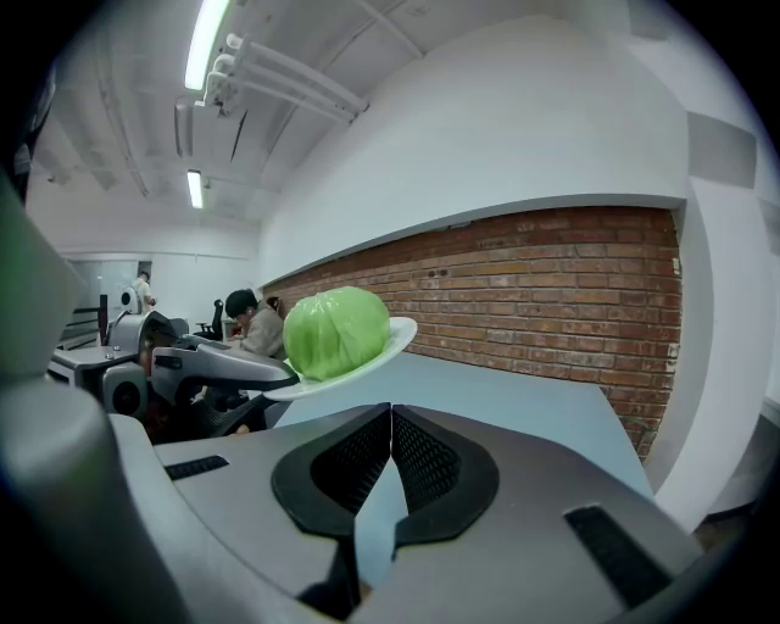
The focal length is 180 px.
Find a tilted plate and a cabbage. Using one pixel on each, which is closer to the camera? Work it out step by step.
Tilted plate: pixel (393, 334), depth ≈ 14.0 cm
Cabbage: pixel (334, 332), depth ≈ 10.6 cm
Comparison: 10.6 < 14.0
Closer: cabbage
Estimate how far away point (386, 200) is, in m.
0.947
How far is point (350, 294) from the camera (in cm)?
12.5
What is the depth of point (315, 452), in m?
0.056
